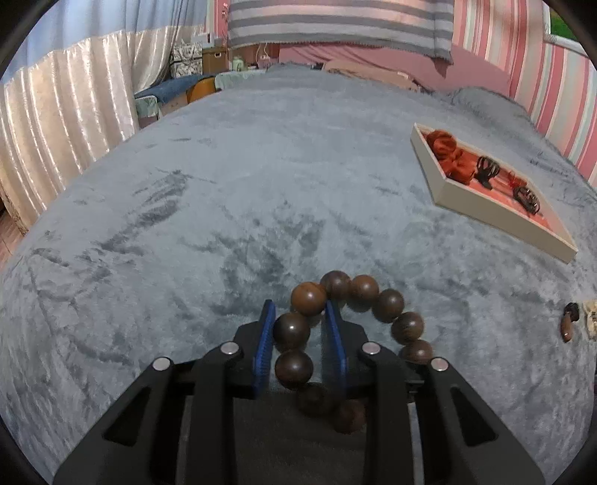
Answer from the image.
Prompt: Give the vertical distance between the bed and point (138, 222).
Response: 0.0 centimetres

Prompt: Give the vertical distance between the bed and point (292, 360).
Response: 1.7 centimetres

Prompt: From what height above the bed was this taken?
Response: 12.7 centimetres

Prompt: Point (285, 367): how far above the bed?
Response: 1.5 centimetres

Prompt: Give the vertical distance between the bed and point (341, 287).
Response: 1.6 centimetres

